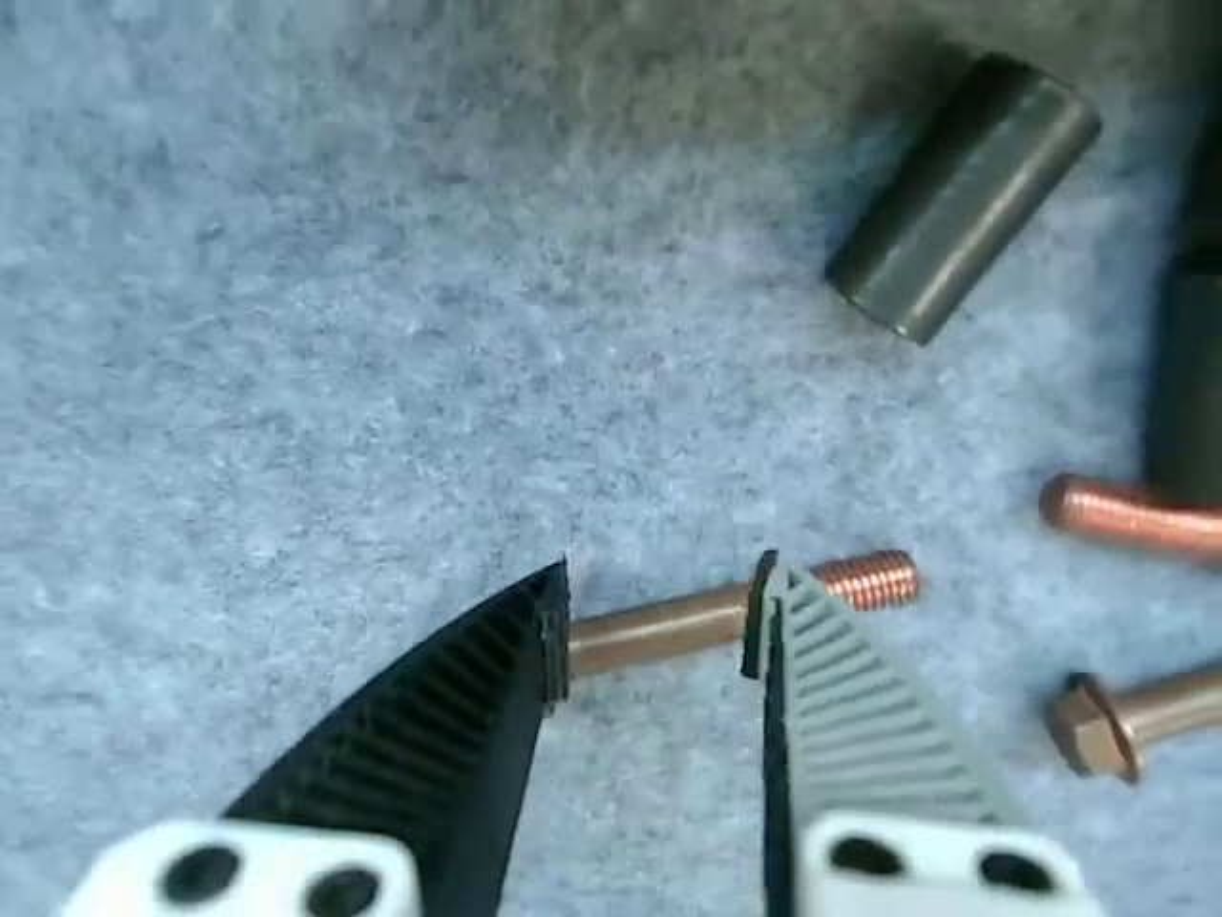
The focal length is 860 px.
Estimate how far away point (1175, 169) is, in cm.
11.4
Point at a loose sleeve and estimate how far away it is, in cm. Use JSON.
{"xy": [965, 195], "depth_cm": 10.7}
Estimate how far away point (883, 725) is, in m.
0.09
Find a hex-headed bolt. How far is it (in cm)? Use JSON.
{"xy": [1127, 717], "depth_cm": 14.7}
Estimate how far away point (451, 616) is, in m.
0.15
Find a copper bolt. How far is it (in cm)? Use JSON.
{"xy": [659, 625], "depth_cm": 14.5}
